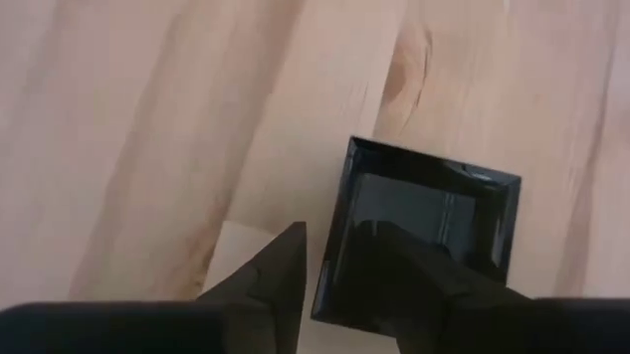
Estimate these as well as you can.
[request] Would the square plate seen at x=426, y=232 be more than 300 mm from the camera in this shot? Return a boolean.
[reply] false
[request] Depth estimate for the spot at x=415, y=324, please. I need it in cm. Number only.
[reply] 7.6
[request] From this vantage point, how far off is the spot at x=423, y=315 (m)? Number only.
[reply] 0.071
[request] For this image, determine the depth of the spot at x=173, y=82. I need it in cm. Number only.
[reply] 13.0
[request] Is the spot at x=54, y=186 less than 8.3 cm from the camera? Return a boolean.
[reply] false
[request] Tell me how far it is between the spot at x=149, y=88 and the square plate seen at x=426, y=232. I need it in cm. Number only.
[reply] 12.0
